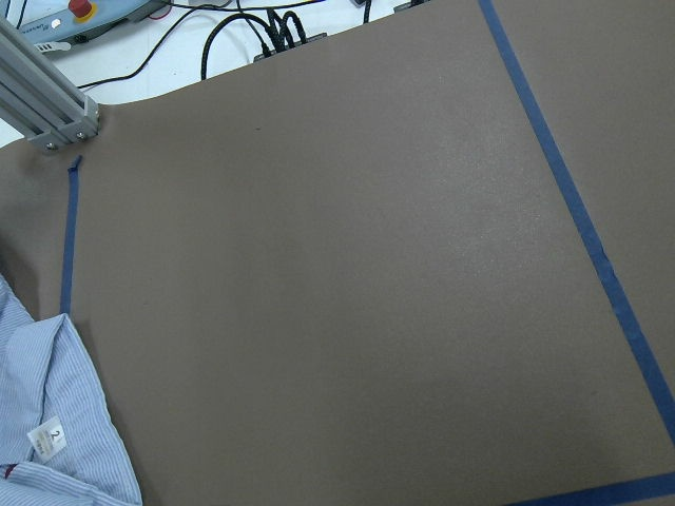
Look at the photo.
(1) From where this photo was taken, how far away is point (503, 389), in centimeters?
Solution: about 29.4 cm
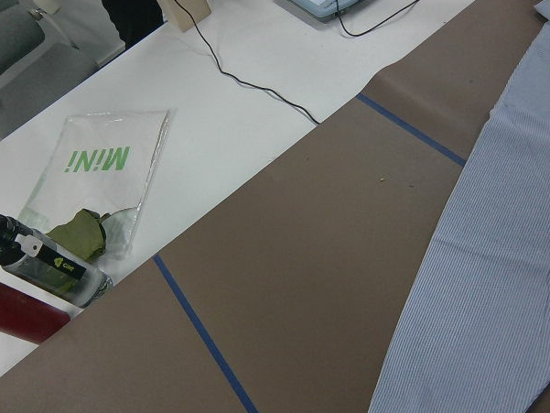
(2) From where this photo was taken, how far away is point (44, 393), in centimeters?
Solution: about 55.4 cm
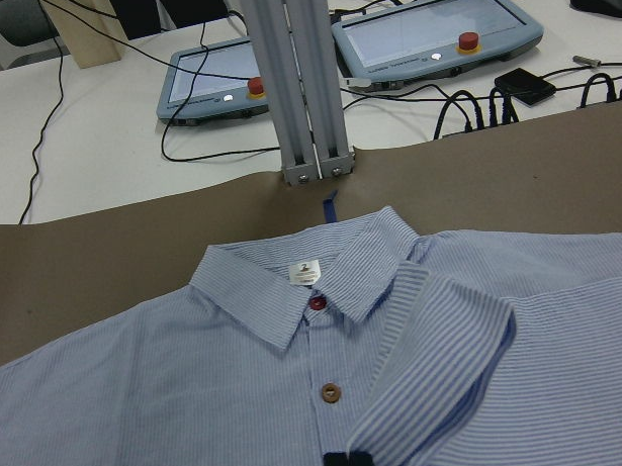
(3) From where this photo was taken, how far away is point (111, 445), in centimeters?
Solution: about 31.7 cm
